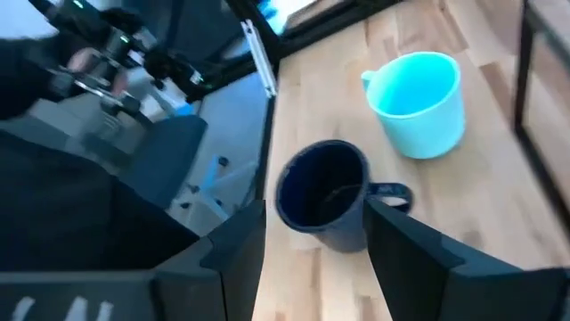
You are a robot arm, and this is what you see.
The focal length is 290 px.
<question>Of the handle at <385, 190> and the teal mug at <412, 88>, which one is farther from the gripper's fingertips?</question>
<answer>teal mug</answer>
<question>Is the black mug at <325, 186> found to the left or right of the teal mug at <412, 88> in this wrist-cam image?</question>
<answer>left</answer>
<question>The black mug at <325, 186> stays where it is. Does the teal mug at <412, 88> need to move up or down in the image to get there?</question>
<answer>down</answer>
